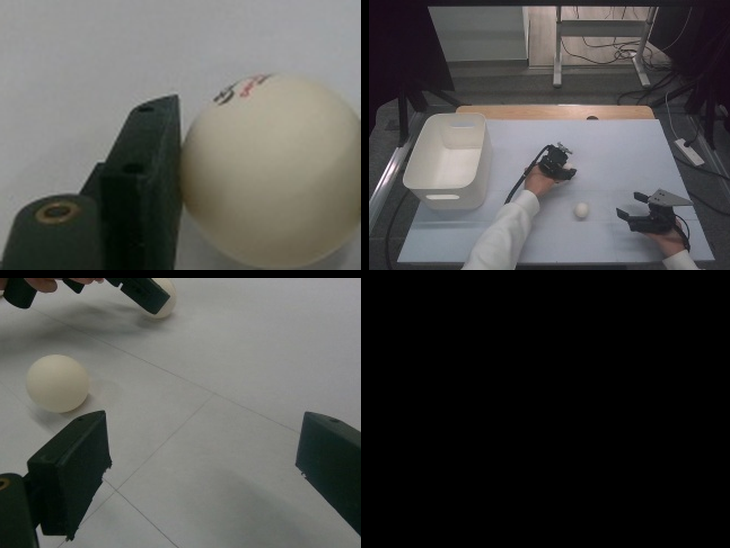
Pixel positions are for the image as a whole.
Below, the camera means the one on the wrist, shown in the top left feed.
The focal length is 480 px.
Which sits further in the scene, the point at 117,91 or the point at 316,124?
the point at 117,91

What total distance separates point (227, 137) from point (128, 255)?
0.086ft

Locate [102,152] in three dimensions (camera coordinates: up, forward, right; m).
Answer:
(-0.005, 0.123, -0.019)

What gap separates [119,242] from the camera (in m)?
0.08

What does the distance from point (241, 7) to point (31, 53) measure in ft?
0.19

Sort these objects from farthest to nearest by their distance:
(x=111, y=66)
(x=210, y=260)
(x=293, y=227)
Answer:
1. (x=111, y=66)
2. (x=210, y=260)
3. (x=293, y=227)

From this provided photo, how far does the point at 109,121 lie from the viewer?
0.13 metres

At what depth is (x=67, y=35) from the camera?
0.14m

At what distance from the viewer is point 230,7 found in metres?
0.14

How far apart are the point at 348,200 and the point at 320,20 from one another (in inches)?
2.87

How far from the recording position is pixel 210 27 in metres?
0.14

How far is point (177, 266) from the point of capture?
0.366 feet

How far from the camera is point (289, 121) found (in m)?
0.08

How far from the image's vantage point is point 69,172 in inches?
4.79

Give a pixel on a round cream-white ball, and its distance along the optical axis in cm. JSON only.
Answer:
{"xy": [276, 169], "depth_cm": 7.7}

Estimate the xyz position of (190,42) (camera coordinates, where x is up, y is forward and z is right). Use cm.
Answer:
(2.5, 13.5, 0.3)

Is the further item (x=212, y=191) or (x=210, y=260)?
(x=210, y=260)

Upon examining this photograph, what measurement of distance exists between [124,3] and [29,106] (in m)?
0.04
